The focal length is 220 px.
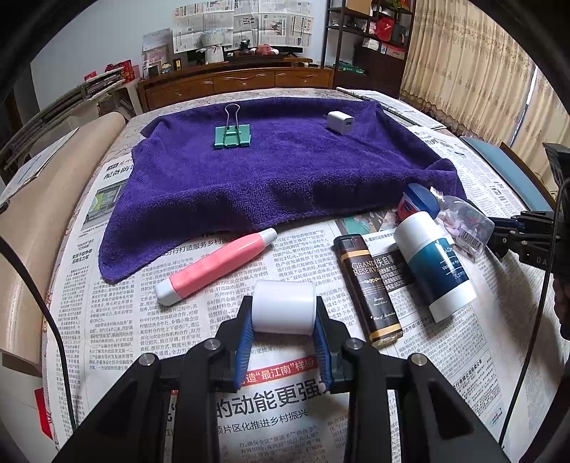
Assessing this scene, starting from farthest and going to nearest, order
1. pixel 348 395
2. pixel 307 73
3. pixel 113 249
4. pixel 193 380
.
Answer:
pixel 307 73, pixel 113 249, pixel 348 395, pixel 193 380

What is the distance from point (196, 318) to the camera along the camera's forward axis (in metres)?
0.122

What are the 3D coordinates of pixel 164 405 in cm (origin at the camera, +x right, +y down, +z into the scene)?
(-4.1, 5.6, 5.4)

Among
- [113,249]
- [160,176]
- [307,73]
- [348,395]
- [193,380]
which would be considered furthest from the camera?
[307,73]

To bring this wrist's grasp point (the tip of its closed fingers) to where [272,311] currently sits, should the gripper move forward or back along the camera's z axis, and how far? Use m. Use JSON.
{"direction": "back", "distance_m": 0.031}

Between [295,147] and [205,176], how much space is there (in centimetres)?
10.7

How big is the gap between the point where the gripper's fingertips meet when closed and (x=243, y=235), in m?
0.058

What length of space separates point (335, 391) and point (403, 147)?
298mm

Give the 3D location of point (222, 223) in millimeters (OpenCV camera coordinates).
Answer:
(-41, -17, 146)

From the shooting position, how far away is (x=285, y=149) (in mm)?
228

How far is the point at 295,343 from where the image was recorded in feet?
0.381

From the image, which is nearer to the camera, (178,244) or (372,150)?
(178,244)

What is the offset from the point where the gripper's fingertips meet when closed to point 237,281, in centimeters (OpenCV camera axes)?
(-2.8, -1.3, 0.8)

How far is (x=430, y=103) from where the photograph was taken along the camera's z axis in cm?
169.2

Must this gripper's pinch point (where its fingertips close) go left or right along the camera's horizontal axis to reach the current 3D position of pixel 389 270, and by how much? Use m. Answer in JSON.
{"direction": "right", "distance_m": 0.079}

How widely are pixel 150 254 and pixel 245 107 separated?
241 millimetres

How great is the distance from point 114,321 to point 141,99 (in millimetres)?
2103

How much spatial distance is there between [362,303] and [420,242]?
0.191ft

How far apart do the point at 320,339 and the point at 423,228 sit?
0.106 metres

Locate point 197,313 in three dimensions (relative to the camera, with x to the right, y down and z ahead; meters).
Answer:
(-0.052, 0.041, 0.124)

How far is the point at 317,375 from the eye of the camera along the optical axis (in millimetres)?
105

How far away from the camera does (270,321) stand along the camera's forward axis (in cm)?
10.0

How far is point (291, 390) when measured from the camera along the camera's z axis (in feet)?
0.328

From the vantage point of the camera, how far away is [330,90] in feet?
1.515

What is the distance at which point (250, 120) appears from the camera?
0.275 m

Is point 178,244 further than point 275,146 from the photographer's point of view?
No
